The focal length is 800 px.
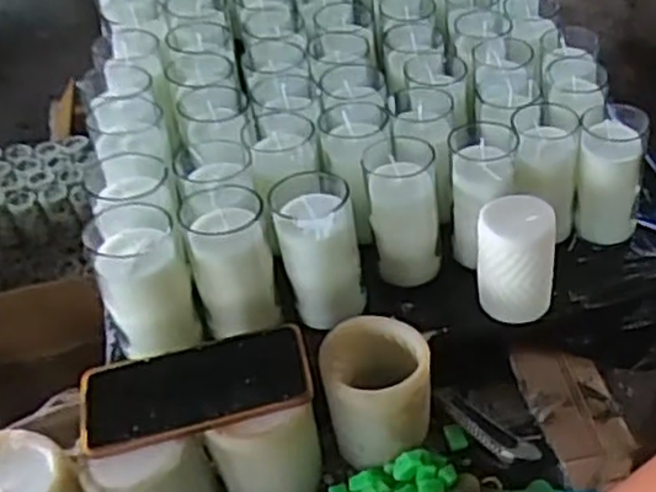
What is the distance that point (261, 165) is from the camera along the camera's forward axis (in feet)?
2.468

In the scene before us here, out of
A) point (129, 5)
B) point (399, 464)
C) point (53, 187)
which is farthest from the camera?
point (53, 187)

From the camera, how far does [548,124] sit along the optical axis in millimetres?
769

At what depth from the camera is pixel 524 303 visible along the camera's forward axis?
2.328 ft

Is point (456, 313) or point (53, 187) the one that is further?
point (53, 187)

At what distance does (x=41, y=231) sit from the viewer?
1.512 meters

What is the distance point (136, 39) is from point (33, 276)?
702mm

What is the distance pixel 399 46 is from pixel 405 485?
0.480 meters

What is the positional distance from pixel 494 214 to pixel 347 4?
37.9 cm

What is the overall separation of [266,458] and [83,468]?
0.122 meters

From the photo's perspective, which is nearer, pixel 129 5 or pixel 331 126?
pixel 331 126

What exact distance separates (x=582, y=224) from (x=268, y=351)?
0.352m

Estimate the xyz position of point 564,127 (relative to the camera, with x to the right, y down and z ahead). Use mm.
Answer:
(235, -119, 768)

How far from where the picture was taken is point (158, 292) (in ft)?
2.246

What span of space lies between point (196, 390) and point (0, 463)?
5.24 inches

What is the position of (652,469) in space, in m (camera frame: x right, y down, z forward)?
(0.155, 0.108, 0.359)

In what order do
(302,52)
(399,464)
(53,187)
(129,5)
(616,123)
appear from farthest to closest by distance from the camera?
(53,187), (129,5), (302,52), (616,123), (399,464)

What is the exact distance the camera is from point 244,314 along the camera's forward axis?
0.717 meters

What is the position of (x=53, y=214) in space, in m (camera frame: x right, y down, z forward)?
(-0.447, -0.052, 1.507)

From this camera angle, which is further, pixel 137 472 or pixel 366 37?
pixel 366 37

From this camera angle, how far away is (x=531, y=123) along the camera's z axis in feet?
2.493

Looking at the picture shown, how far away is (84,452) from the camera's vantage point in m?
0.611

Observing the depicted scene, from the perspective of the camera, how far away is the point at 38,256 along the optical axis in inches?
59.33
